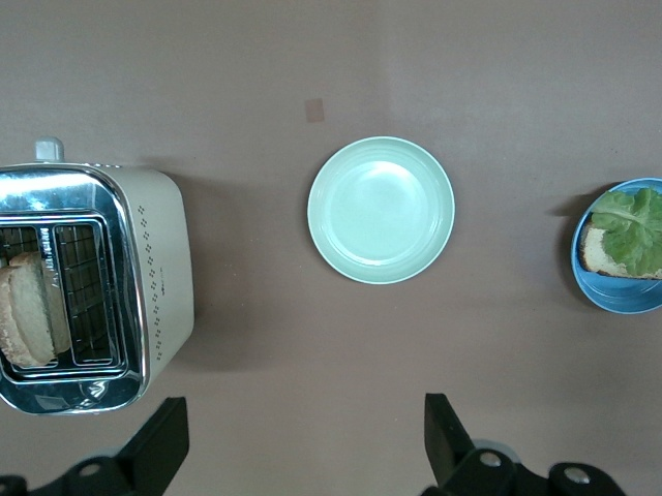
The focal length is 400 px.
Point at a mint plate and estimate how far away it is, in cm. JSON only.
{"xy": [380, 210], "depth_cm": 55.7}
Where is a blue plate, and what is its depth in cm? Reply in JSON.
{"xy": [621, 295], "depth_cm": 59.8}
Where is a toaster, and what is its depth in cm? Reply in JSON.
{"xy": [155, 269], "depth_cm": 42.1}
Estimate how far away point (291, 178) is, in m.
0.550
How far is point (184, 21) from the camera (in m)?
0.508
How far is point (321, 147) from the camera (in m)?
0.545
